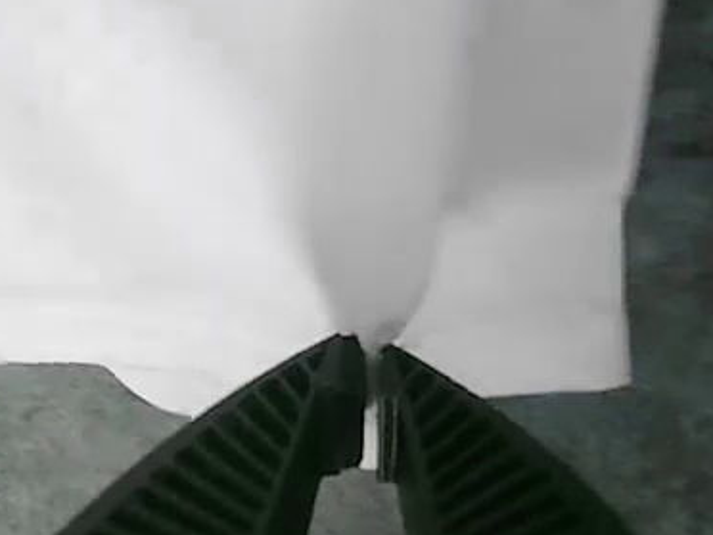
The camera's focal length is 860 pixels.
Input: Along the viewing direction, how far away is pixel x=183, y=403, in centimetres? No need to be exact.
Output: 18 cm
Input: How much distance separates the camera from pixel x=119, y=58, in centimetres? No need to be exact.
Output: 14 cm
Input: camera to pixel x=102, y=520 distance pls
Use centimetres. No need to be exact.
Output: 9 cm
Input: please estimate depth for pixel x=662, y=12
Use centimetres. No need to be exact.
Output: 13 cm
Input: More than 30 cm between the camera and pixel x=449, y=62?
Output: No
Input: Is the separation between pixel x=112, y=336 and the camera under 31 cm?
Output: Yes
